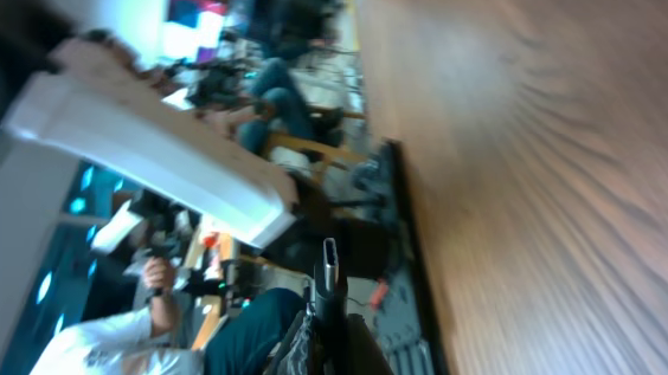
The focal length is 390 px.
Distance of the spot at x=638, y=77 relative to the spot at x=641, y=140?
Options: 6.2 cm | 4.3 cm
4.3 cm
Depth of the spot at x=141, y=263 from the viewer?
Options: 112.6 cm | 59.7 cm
112.6 cm
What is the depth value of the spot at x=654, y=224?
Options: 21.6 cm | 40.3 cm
21.6 cm
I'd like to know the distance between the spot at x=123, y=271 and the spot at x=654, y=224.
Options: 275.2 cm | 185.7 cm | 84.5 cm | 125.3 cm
125.3 cm
